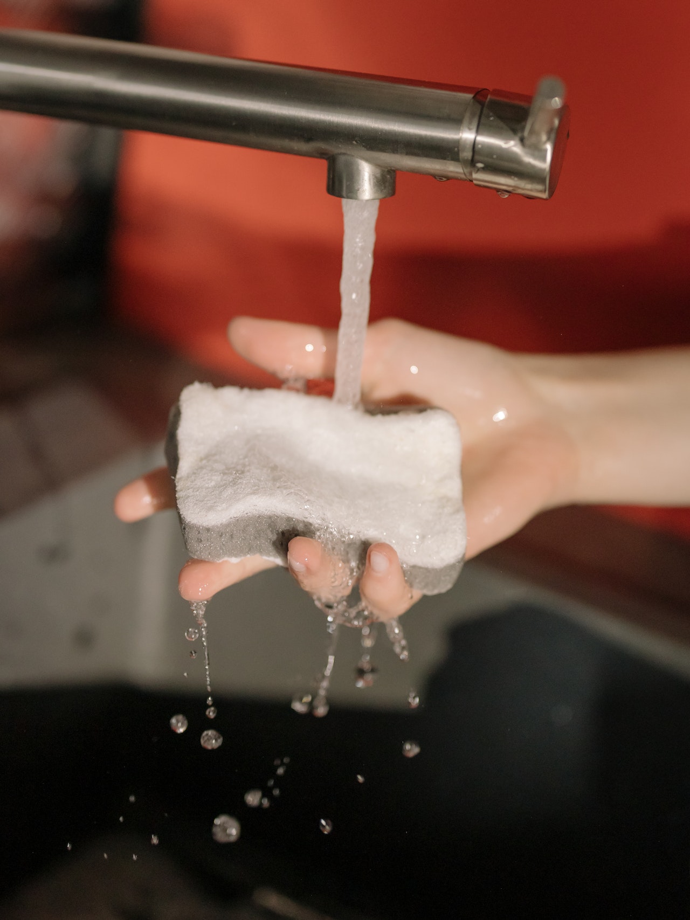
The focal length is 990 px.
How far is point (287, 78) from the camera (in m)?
0.280
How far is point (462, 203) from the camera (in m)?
0.415
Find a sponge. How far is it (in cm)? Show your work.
Location: (317, 480)
Endpoints: (166, 450), (461, 508)
Apparent span = √((461 − 166)² + (508 − 450)²) = 301 px
Physical span ≈ 11.0 cm
Distance = focal length × physical span / apparent span = 990 × 11.0 / 301 = 36.2 cm
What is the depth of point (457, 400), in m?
0.432
